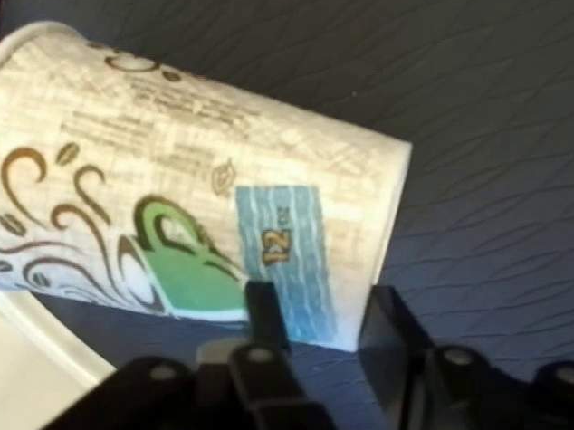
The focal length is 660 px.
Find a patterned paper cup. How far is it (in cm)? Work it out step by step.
Location: (152, 186)
Endpoints: (131, 310), (205, 80)
Apparent size = √((205 − 131)² + (310 − 80)²) = 242 px
True size ≈ 6.2 cm
Depth = focal length × true size ÷ apparent size = 660 × 6.2 ÷ 242 = 16.9 cm
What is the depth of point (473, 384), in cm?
11.6
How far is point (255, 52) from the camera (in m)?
0.211
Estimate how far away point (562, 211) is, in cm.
19.0
